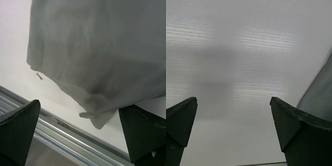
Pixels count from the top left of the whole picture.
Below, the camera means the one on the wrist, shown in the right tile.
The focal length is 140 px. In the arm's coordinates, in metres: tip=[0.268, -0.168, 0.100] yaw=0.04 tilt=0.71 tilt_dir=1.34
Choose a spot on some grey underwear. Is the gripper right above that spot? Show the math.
Grey underwear: pixel (331, 89)
Going straight down, the gripper lands at: (223, 83)
Offset right in the picture ~ 0.230 m
Offset up in the picture ~ -0.025 m
Picture right, in the arm's axes = (cos(yaw), sin(yaw)) = (cos(0.04), sin(0.04)) = (0.999, 0.040)
Picture up, in the arm's axes = (-sin(yaw), cos(yaw)) = (-0.040, 0.999)
Move = offset right * picture right + offset up * picture up = 0.230 * (0.999, 0.040) + (-0.025) * (-0.040, 0.999) = (0.231, -0.016) m
New position = tip + move = (0.268, -0.168) + (0.231, -0.016) = (0.499, -0.184) m
Length of the move = sqrt(0.231**2 + (-0.016)**2) = 0.232 m
Lined up (within 0.02 m)? 0.232 >= 0.02, so no
